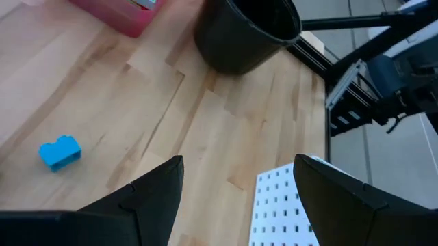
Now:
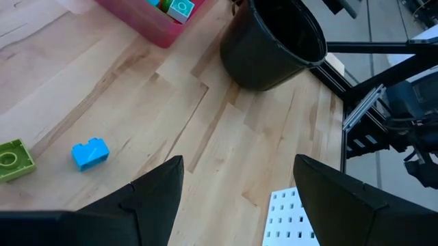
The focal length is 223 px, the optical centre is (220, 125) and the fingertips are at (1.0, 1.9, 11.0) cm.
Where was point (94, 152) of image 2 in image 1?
[65, 150]
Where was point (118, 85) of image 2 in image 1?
[86, 80]
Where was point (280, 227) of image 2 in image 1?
[267, 208]
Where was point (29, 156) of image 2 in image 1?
out of view
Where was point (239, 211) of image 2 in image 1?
[225, 196]
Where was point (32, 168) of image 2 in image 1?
out of view
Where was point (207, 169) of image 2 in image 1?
[189, 158]
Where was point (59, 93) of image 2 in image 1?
[21, 92]
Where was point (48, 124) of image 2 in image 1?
[12, 126]
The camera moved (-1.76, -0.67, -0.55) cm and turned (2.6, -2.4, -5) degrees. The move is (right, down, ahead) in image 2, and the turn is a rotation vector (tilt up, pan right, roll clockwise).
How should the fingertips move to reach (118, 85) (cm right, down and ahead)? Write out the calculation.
Match in image 1: (86, 80)
Lens distortion: small
Without the rotation = (86, 80) rotated by (-2.6, 2.4, 5) degrees = (103, 81)
Shift in x = 103 − 118 = -15 px
Pixels from centre = 103 − 220 = -117 px
Depth = (focal length × move right − pixels from centre × move ahead) / shift = (223 × (-1.76) − (-117) × (-0.55)) / (-15) = (-392.48 − 64.35) / (-15) = -456.83 / (-15) = 30.5 cm
Right of the camera ≈ -14.2 cm
Down from the camera ≈ -5.4 cm
Offset = (right, down, depth) − fingertips = (-14.2, -5.4, 30.5) − (1.0, 1.9, 11.0) = (-15.2, -7.3, 19.5) cm
Between the fingers? no
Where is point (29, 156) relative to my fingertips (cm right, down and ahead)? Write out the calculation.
Match in image 1: out of view, so can't triangulate
Depth ≈ 21.4 cm
Right of the camera ≈ -18.7 cm
Down from the camera ≈ 3.1 cm
Offset = (right, down, depth) − fingertips = (-18.7, 3.1, 21.4) − (1.0, 1.9, 11.0) = (-19.7, 1.2, 10.4) cm
Between the fingers? no
